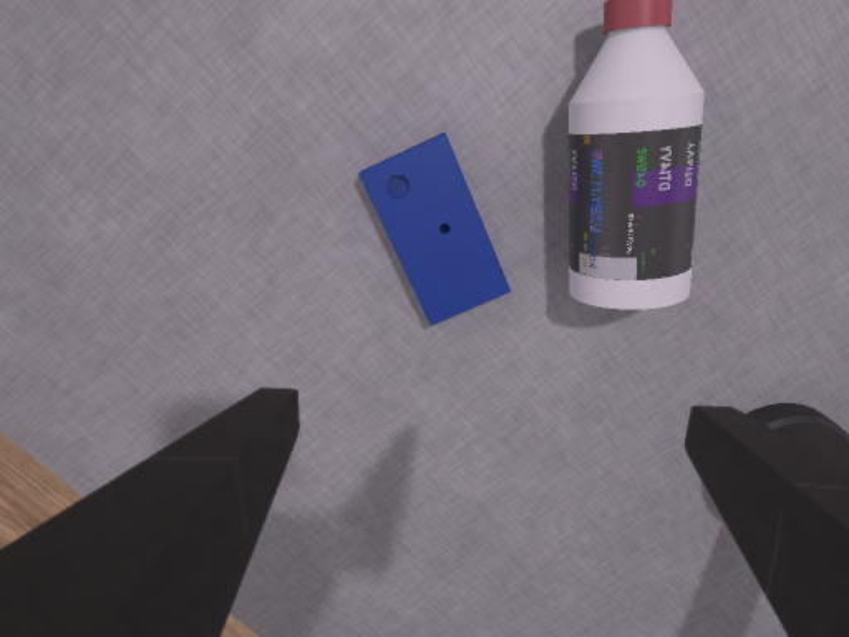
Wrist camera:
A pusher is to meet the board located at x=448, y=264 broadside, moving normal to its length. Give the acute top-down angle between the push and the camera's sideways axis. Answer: About 20 deg
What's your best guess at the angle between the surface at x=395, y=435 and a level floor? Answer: About 0 deg
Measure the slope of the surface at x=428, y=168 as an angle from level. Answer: About 0 deg
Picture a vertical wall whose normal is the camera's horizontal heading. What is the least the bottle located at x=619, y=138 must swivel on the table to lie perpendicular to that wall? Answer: About 1 deg
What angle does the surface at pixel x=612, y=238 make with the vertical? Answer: About 56 deg
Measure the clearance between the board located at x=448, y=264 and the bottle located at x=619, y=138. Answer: About 0.03 meters
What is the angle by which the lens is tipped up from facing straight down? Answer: About 20 deg
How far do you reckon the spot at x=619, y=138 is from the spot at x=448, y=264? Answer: About 0.11 meters
